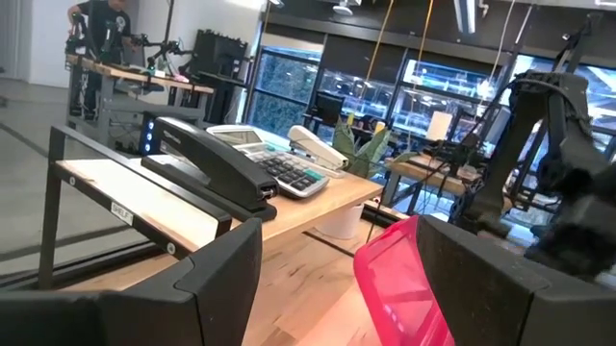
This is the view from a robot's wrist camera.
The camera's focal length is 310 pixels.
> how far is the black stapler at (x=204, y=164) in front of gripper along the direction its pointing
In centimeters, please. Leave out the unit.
18.3
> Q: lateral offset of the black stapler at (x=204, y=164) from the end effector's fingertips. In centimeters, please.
11.2 left
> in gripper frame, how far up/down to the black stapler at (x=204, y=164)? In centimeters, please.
3.5 down
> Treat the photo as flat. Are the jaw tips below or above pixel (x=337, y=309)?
above
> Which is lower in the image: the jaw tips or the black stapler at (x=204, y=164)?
the jaw tips
